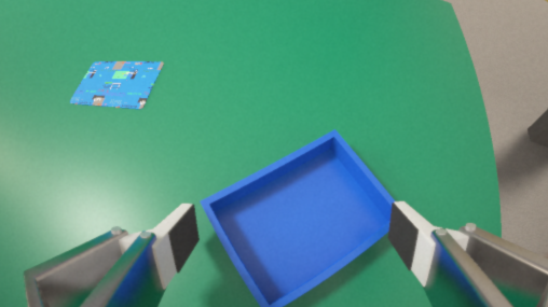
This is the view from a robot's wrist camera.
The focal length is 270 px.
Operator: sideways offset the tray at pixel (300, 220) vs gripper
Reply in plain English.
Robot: Measured sideways from the fingers, the position of the tray is 0.004 metres right.
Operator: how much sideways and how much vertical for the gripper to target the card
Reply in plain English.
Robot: Along its own axes, the gripper should go toward the card by 0.154 metres left and 0.078 metres up.
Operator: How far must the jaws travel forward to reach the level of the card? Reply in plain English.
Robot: The card lies ahead of the gripper tips, along the gripper axis, by 0.080 metres.
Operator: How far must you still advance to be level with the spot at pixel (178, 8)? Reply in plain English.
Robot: The forward offset of the spot at pixel (178, 8) from the gripper's fingertips along the approach axis is 0.163 metres.
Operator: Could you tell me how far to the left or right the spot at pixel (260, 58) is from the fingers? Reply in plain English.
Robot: The sideways correction needed to align the end effector with the spot at pixel (260, 58) is 0.028 metres left.
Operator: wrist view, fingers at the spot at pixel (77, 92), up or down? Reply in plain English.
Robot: To aim directly at the spot at pixel (77, 92), the end effector must shift, in its own camera frame, up.
